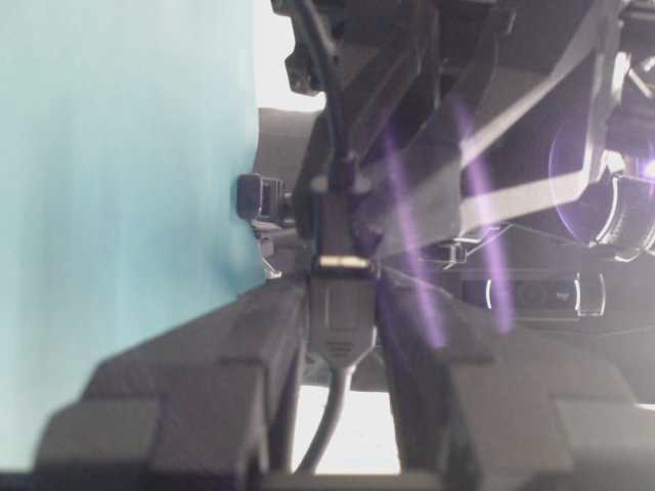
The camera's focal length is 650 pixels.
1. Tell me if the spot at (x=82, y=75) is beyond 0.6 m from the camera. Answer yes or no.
No
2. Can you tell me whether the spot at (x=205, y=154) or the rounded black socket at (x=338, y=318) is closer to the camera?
rounded black socket at (x=338, y=318)
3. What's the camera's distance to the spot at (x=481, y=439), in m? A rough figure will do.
0.07
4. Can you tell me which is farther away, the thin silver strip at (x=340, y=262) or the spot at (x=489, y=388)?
thin silver strip at (x=340, y=262)
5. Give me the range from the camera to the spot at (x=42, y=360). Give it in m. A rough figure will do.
0.32
